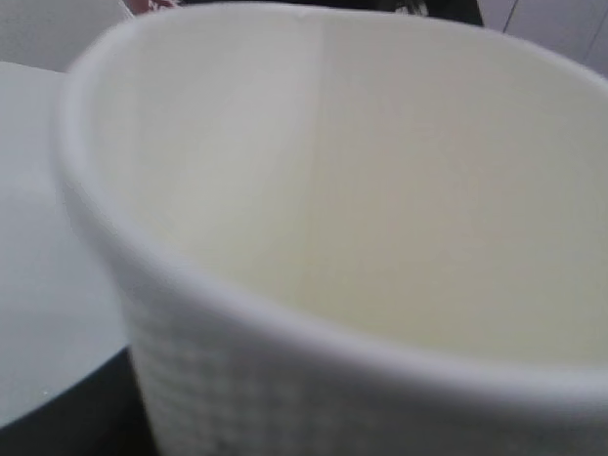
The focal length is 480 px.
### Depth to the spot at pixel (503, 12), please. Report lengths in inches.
Roughly 43 inches.

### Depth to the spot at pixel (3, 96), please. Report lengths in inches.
Roughly 17 inches.

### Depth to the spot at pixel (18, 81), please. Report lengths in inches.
Roughly 18 inches.

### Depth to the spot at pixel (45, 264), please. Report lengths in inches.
Roughly 11 inches.

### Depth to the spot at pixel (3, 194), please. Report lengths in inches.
Roughly 13 inches.

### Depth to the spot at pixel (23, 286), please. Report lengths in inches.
Roughly 10 inches.

